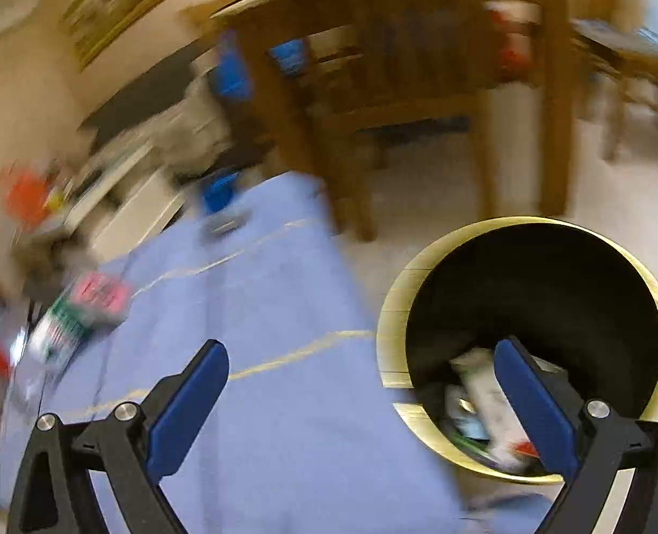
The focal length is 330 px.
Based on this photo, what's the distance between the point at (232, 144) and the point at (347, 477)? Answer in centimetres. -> roughly 171.9 cm
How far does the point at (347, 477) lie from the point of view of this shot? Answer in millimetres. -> roughly 160 mm
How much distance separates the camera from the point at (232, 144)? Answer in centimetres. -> roughly 161.1 cm
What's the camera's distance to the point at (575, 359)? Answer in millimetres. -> roughly 296 mm
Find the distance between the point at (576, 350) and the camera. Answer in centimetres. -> roughly 29.3 cm
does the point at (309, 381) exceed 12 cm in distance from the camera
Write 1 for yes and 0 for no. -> 1
